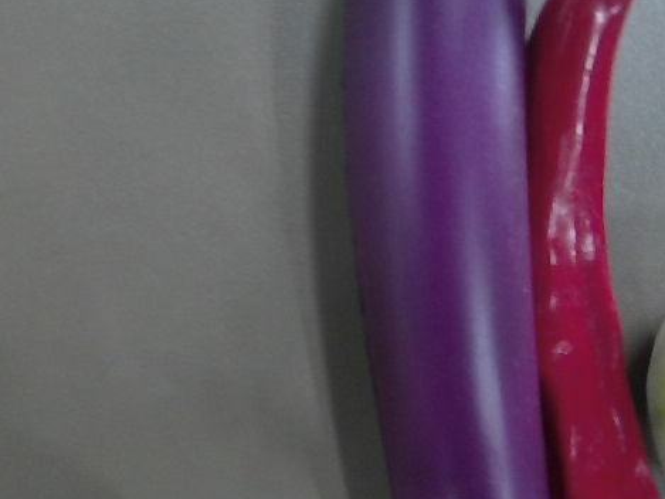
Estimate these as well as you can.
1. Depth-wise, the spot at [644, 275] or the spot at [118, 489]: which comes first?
Comparing the spot at [644, 275] and the spot at [118, 489], the smaller distance from the camera belongs to the spot at [118, 489].
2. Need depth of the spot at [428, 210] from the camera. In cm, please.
From the lens, the spot at [428, 210] is about 14.5cm away.
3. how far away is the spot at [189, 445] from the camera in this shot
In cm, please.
The camera sees the spot at [189, 445] at a depth of 16.8cm.
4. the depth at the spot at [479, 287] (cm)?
The camera sees the spot at [479, 287] at a depth of 14.6cm.
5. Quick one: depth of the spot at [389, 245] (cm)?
Looking through the camera, the spot at [389, 245] is about 14.9cm away.
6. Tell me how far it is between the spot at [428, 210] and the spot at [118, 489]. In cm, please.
The real-world distance between the spot at [428, 210] and the spot at [118, 489] is approximately 10.4cm.
